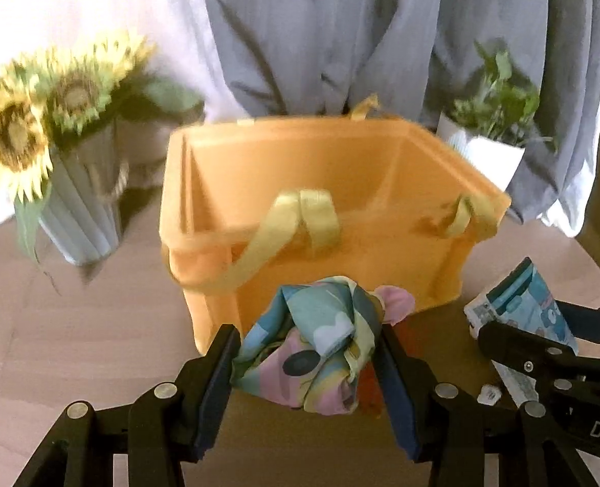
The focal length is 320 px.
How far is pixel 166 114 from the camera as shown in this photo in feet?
1.22

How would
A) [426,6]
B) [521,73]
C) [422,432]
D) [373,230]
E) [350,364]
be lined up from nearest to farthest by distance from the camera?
[422,432] → [350,364] → [373,230] → [426,6] → [521,73]

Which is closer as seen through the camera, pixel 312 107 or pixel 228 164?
pixel 228 164

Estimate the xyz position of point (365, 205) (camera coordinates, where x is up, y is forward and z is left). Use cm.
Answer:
(5.2, 42.3, -9.0)

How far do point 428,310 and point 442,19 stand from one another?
18.08 inches

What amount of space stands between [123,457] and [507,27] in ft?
2.28

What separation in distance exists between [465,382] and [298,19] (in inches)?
18.28

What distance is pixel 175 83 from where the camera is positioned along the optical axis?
35.7 cm

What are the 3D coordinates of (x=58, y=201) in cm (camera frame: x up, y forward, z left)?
(4.5, 25.4, 25.2)

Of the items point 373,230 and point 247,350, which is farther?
point 373,230

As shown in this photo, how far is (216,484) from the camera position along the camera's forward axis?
0.18 m

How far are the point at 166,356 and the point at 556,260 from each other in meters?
0.59

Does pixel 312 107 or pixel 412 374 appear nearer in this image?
pixel 412 374

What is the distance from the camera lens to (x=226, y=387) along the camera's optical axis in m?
0.09

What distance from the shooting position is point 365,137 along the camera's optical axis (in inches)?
13.90

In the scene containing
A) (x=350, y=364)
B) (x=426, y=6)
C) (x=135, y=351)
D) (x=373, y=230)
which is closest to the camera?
(x=350, y=364)

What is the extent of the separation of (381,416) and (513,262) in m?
0.32

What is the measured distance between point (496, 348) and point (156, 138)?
0.47 meters

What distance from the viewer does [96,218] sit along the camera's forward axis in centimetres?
30.8

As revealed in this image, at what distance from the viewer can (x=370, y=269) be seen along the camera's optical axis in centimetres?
24.5

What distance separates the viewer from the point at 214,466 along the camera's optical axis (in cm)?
19.1

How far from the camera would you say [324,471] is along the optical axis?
195 mm

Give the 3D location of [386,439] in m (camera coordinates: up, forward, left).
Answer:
(-0.162, 0.215, -0.071)
